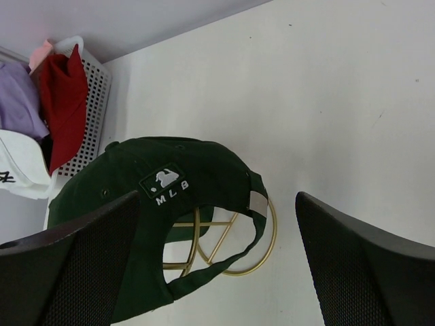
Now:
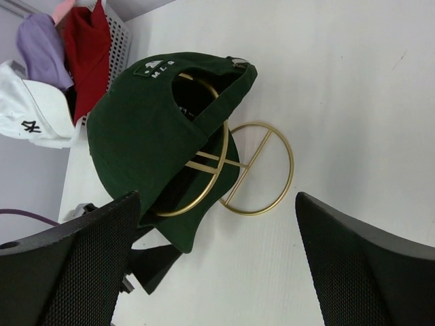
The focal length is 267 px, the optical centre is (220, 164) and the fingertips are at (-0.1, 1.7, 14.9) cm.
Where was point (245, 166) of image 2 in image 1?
[227, 223]
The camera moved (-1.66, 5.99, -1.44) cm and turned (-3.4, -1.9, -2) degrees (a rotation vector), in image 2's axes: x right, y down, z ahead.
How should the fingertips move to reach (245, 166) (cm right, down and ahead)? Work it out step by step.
Same point in image 1: (227, 223)
Lens distortion: small
Without the rotation = (227, 223) rotated by (3.4, 1.9, 2) degrees = (234, 207)
Disparity in y = 207 - 166 = 41 px
Pixels from centre = 207 - 164 = 43 px
Depth = (focal length * move down - pixels from centre * move ahead) / disparity = (267 * 5.99 - 43 * (-1.44)) / 41 = (1599.33 - (-61.92)) / 41 = 1661.25 / 41 = 40.5 cm
Right of the camera = (x - centre x) * depth / focal length = (245 - 220) * 40.5 / 267 = 3.8 cm
Down from the camera = (y - centre y) * depth / focal length = (166 - 164) * 40.5 / 267 = 0.3 cm
From the fingertips = (right, down, depth) - fingertips = (3.8, 0.3, 40.5) - (-0.1, 1.7, 14.9) = (3.9, -1.4, 25.6) cm
Would the fingertips close on that exact spot? no
